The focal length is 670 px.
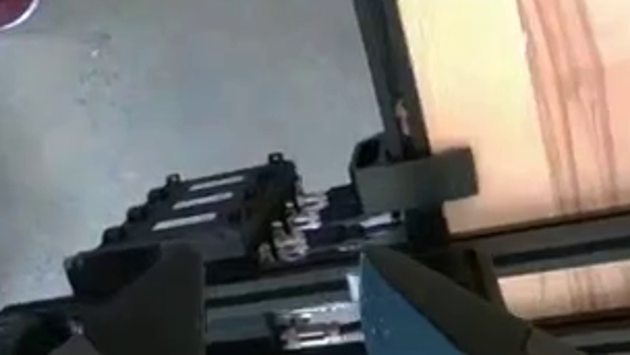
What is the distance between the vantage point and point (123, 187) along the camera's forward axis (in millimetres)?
1225

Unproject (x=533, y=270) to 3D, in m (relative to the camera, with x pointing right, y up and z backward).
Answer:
(0.106, -0.046, -0.349)

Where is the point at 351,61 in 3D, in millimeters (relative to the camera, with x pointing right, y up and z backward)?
(54, 189, -1104)

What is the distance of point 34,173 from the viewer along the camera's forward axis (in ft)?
4.077

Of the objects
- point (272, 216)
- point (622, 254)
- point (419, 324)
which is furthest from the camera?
point (272, 216)

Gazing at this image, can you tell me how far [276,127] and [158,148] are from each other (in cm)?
22.2

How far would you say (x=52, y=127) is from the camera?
1210 mm

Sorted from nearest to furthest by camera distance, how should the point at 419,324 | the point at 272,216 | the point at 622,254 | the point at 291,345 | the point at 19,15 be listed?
the point at 419,324 < the point at 622,254 < the point at 291,345 < the point at 272,216 < the point at 19,15

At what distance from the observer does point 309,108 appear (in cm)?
113.6

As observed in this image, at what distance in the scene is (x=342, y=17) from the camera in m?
1.086

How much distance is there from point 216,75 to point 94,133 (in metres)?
0.264

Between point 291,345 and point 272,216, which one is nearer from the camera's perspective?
point 291,345

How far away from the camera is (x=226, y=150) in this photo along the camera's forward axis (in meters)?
1.175

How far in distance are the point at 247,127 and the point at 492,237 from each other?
2.755ft

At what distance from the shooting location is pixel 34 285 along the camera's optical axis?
4.314 ft

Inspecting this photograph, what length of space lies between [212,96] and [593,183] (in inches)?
34.44

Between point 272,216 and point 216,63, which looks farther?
point 216,63

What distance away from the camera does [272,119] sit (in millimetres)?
1148

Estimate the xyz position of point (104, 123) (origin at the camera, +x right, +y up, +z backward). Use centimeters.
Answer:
(-38.8, 9.9, -119.2)

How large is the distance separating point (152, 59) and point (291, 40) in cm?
24.8

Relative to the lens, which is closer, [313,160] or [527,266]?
[527,266]

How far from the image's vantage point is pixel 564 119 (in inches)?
13.36
